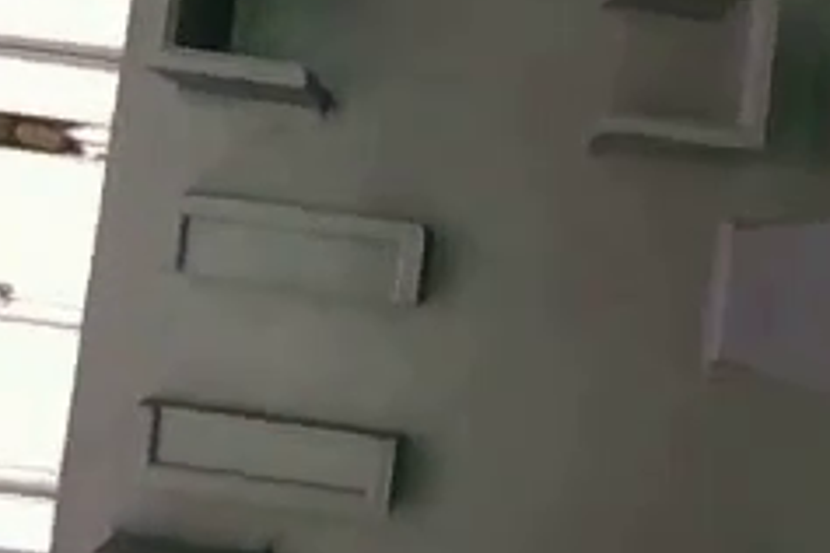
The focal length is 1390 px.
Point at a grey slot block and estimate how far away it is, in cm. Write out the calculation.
Pixel: (355, 257)
Edge pixels: (181, 233), (421, 266)
Size in pixels = √((421 - 181)² + (266 - 233)²) = 242 px
Real size ≈ 5.4 cm
Depth = focal length · real size / size in pixels = 1390 · 5.4 / 242 = 31.0 cm
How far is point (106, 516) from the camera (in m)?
0.313
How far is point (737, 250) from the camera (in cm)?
30.5
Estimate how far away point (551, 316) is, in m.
0.316
